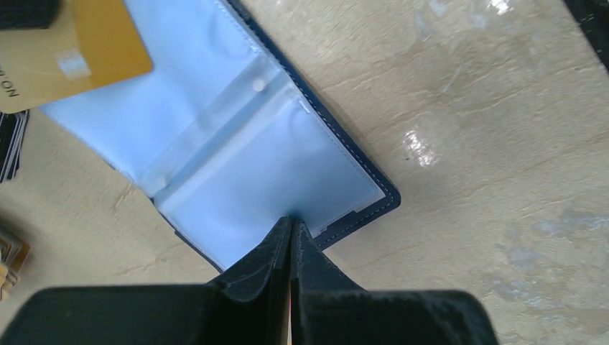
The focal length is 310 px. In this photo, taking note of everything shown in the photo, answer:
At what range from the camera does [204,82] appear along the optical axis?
0.432 feet

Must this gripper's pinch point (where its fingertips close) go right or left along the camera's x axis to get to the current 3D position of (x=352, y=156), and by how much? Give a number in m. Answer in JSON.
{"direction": "right", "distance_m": 0.027}

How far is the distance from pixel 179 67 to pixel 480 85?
0.404ft

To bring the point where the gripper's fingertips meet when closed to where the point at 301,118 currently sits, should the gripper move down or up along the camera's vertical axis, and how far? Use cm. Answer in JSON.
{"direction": "up", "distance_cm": 4.8}

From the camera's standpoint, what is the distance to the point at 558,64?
4.43 inches

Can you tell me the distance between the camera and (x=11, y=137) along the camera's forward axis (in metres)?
0.16

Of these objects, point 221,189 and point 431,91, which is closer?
point 431,91

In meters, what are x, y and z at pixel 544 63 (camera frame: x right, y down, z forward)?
(0.087, -0.041, 0.113)

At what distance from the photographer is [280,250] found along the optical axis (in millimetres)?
101

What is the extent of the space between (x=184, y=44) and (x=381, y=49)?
3.16 inches

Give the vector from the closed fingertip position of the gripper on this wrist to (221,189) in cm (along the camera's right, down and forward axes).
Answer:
(-3.5, -1.7, 0.2)

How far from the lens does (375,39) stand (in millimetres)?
119

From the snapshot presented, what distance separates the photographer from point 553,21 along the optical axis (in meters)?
0.11

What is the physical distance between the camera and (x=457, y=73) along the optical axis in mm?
119

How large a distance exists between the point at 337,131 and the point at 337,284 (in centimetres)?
7.4

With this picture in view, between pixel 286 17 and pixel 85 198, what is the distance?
15.2 centimetres

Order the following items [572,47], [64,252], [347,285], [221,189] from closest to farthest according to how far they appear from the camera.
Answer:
[347,285]
[572,47]
[221,189]
[64,252]

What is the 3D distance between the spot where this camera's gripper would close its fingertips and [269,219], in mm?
13

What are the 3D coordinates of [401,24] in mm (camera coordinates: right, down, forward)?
(35, -57, 115)

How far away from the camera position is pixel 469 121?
125 mm

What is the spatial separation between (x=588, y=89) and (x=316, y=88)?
10.3 centimetres

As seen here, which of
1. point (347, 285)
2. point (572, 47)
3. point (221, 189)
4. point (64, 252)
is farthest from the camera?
point (64, 252)

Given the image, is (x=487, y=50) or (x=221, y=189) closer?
(x=487, y=50)

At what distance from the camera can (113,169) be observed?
0.537 ft

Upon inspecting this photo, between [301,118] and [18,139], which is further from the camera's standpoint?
[18,139]

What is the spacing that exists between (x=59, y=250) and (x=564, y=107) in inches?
11.05

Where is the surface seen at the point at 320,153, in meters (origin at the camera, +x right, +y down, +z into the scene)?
(0.005, -0.010, 0.136)
